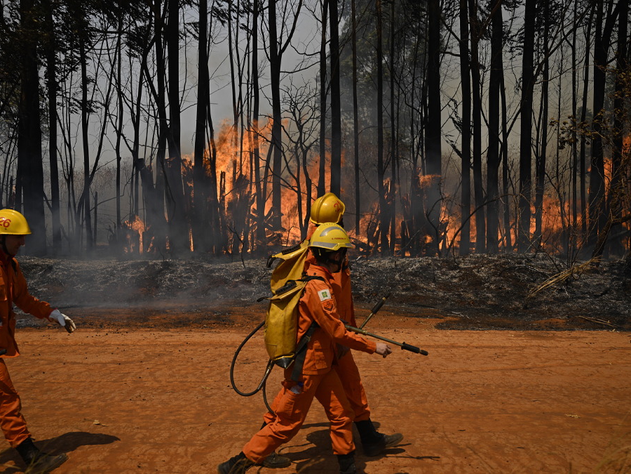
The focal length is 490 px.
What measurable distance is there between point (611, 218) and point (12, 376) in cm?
1290

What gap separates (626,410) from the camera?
5.18m

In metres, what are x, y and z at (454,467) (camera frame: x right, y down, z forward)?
(1.09, 1.80, 3.86)

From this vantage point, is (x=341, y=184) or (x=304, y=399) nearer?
(x=304, y=399)

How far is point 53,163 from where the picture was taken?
22.2 metres

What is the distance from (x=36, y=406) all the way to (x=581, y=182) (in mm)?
26916

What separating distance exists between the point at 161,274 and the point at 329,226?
471 inches

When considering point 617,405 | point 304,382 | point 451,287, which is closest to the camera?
point 304,382

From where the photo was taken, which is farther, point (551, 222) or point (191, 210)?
point (551, 222)

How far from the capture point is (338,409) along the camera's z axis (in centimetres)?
352

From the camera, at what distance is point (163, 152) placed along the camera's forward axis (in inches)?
723

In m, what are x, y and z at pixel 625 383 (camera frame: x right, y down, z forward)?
(3.82, 1.81, 6.13)

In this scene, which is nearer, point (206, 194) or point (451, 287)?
point (451, 287)

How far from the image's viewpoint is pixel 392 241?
71.8 feet

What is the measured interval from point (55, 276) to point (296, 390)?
13101 millimetres

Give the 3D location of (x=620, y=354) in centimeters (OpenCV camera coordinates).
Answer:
(465, 180, 759)

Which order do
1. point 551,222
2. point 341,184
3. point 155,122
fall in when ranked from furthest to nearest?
point 341,184 → point 551,222 → point 155,122

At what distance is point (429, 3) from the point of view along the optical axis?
20351mm

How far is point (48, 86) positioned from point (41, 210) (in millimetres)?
6608

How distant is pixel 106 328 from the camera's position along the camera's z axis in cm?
950

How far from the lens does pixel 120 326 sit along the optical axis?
972 centimetres

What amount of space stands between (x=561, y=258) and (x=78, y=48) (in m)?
20.3

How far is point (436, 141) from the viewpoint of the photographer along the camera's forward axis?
65.3 feet
